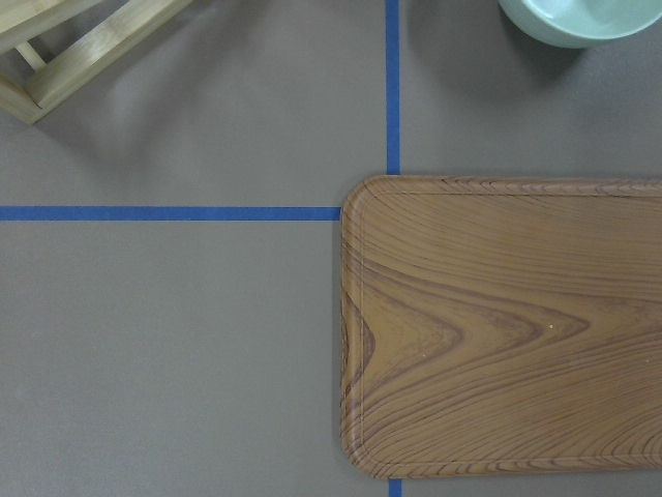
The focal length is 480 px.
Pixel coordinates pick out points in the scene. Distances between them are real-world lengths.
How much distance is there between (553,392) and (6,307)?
0.392 meters

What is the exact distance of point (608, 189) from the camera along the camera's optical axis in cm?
35.6

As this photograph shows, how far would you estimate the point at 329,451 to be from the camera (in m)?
0.345

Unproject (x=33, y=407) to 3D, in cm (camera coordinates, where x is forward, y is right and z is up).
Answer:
(33.2, -20.7, -10.8)

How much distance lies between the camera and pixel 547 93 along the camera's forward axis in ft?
1.197

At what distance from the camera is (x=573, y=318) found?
35.1 centimetres

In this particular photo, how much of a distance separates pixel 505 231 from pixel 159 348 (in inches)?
10.26

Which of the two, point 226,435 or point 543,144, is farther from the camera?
point 543,144

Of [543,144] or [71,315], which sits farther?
[543,144]

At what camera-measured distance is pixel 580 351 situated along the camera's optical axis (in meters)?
0.351

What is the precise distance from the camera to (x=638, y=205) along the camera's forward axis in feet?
1.171

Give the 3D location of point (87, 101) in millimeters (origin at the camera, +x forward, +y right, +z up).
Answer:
(340, -173, 106)

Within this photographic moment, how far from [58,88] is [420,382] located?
1.047 ft

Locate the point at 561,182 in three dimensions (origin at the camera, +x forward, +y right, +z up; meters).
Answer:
(0.354, 0.169, 0.050)

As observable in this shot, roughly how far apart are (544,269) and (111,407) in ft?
1.063

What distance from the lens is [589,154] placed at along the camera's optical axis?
1.198 ft

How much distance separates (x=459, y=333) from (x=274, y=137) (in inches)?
7.66

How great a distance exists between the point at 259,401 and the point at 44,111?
0.250 meters

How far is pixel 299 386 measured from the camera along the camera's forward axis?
0.345m

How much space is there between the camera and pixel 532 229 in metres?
0.350
